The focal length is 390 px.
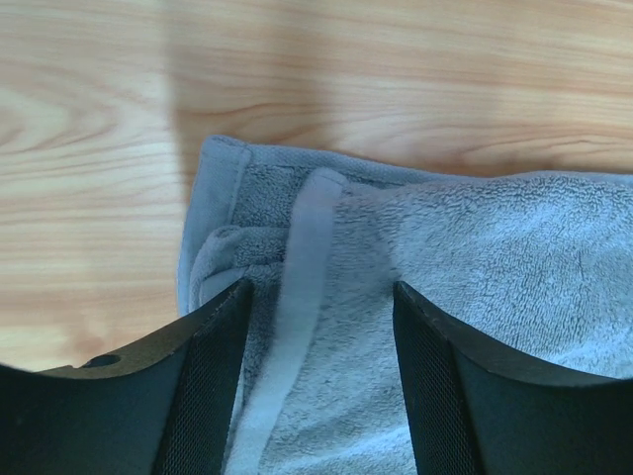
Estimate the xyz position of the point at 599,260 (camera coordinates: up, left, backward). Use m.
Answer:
(-0.009, -0.121, -0.167)

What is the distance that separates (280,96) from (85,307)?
0.113 meters

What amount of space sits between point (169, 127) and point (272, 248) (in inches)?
2.14

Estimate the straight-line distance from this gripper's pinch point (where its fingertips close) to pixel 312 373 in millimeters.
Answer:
33

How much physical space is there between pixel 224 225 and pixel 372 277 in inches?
2.26

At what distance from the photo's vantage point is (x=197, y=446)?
0.293 ft

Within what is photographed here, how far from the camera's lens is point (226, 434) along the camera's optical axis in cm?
11.5

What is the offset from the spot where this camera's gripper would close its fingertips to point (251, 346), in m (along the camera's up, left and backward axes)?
(-0.021, 0.027, 0.000)

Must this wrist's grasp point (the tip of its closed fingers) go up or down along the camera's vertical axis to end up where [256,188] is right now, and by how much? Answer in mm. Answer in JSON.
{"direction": "up", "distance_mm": 39}

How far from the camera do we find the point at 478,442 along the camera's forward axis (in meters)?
0.068

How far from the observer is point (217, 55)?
12.3 cm

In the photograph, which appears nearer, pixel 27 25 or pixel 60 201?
pixel 27 25

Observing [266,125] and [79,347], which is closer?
[266,125]

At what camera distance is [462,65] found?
0.136 meters

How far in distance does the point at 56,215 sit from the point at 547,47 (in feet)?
0.612

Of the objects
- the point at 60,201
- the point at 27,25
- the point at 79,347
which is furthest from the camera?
the point at 79,347

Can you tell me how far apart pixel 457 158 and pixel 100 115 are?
5.05 inches

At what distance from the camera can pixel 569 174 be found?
151 mm

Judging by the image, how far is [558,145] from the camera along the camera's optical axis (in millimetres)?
156

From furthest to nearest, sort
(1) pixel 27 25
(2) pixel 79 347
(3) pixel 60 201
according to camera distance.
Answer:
(2) pixel 79 347 > (3) pixel 60 201 > (1) pixel 27 25

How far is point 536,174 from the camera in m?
0.148

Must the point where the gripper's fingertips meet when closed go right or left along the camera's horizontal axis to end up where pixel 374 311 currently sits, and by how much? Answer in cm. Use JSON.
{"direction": "right", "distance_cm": 2.1}

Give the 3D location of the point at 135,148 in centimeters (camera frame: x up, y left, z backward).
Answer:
(3.1, 6.4, -13.1)

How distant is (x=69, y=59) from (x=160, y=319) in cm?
9.9

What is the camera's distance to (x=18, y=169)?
12.7 cm

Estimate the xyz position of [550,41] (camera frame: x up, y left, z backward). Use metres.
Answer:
(0.072, -0.082, -0.137)
